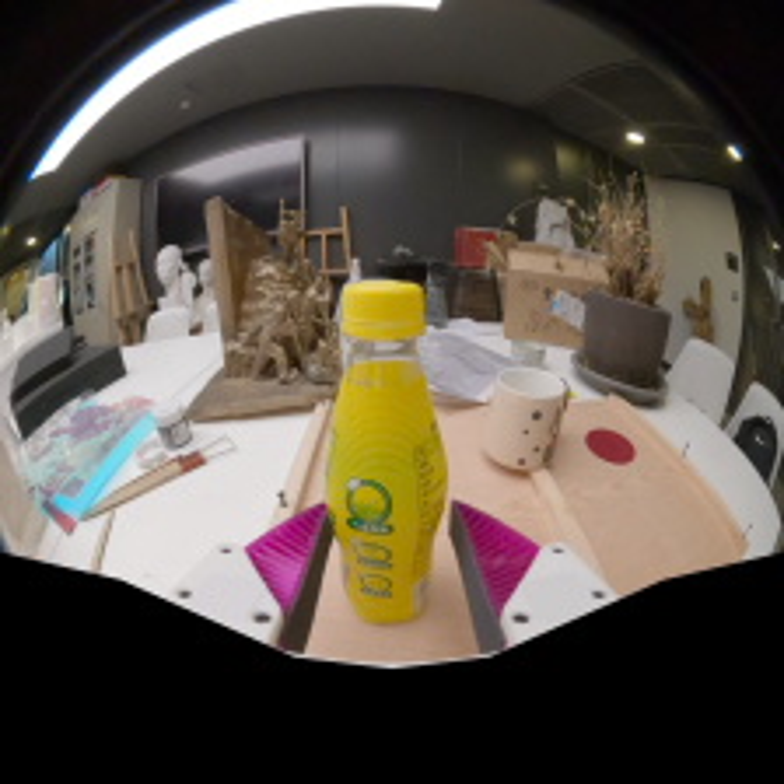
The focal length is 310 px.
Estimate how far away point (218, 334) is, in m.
1.04
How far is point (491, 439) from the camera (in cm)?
33.7
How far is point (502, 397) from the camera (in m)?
0.31
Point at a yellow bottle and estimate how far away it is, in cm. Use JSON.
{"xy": [386, 463], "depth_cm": 11.8}
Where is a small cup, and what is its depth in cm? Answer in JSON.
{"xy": [530, 404], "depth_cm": 29.0}
